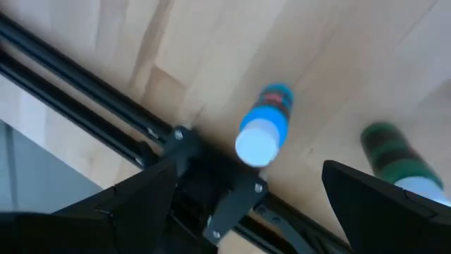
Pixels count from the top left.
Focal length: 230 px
- Horizontally in the camera view, the space between the green bottle at (398, 156) and the blue bottle at (264, 126) lies on which side of the blue bottle at (264, 126), right or left?
a) left
b) right
- b
- If the green bottle at (398, 156) were moved to the other side of the blue bottle at (264, 126), which way would it travel in the picture, right or left?
a) left
b) right
- a
